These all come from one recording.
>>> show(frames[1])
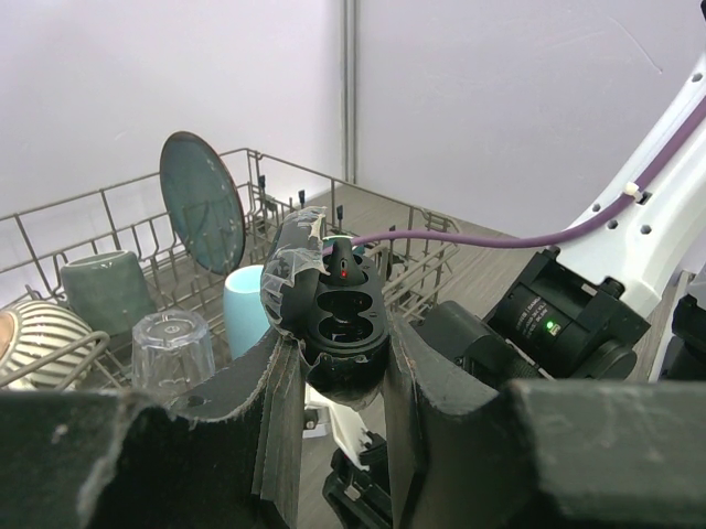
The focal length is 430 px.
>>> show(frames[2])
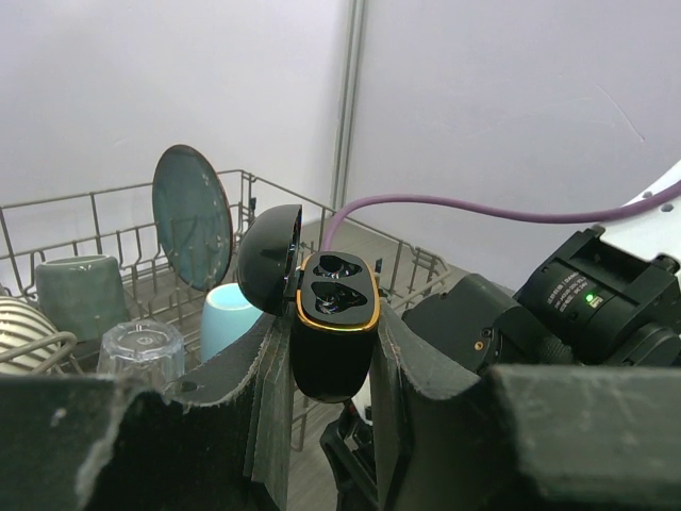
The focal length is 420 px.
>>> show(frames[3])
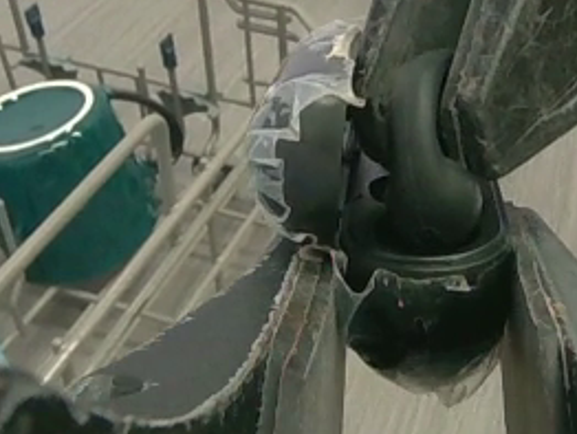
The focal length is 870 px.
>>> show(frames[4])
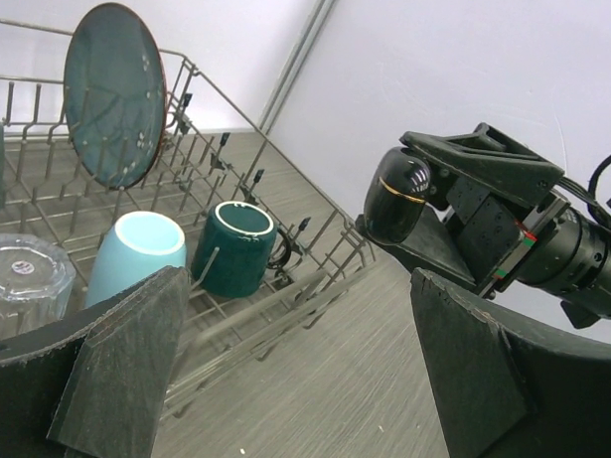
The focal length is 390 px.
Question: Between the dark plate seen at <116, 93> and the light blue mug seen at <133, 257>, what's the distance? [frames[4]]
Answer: About 24.4 cm

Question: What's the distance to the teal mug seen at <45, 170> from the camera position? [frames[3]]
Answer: About 46.7 cm

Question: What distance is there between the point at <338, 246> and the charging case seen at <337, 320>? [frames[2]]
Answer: About 78.8 cm

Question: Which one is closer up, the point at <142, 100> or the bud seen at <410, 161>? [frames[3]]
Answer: The bud seen at <410, 161>

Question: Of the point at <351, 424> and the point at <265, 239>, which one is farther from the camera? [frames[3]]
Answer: The point at <265, 239>

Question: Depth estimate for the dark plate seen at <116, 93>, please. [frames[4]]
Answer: About 45.3 cm

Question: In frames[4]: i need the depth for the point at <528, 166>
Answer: About 18.7 cm

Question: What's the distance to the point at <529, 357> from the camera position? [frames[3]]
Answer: About 9.3 cm

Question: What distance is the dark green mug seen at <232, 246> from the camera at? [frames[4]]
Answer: About 41.7 cm

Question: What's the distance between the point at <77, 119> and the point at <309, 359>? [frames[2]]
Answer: About 63.2 cm

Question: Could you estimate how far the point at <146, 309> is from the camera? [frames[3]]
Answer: About 54.2 cm

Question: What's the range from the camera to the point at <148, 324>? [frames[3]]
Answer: About 53.6 cm

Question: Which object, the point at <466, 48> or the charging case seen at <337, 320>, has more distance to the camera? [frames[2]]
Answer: The point at <466, 48>

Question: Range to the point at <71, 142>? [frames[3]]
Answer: About 46.8 cm

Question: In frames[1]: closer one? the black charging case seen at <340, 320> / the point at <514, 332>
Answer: The black charging case seen at <340, 320>

